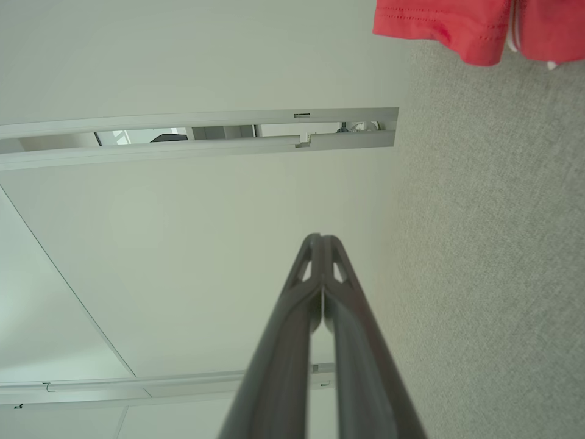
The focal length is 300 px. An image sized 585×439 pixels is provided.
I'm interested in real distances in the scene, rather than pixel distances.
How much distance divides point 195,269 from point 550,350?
924mm

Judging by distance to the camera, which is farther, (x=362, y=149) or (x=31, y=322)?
(x=31, y=322)

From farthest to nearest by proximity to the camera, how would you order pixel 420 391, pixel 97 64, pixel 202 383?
pixel 202 383, pixel 97 64, pixel 420 391

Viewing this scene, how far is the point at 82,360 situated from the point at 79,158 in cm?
90.7

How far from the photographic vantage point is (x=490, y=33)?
0.128 meters

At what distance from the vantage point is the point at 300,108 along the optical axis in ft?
2.213

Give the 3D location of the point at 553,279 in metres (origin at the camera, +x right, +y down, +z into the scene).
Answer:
(0.133, 0.031, 0.143)

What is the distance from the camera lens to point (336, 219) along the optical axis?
0.845 meters

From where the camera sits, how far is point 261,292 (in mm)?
1016

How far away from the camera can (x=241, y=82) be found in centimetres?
64.9

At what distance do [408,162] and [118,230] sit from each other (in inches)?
33.04

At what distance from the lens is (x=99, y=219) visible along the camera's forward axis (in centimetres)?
86.3

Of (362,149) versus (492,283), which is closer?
(492,283)

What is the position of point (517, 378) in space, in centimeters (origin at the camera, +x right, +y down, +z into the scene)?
(13.7, 9.7, 17.2)

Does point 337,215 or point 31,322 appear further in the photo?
point 31,322

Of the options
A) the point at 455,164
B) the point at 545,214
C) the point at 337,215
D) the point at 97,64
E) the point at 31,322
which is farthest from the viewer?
the point at 31,322

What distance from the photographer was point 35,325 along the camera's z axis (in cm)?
110.3

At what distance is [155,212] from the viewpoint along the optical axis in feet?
2.772

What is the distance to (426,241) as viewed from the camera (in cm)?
28.7

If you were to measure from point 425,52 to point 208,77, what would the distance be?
499 millimetres

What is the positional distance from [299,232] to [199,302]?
0.445m

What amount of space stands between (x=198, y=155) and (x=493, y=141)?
2.227 feet

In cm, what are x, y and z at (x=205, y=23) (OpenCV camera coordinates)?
(-17.0, -38.4, 59.0)
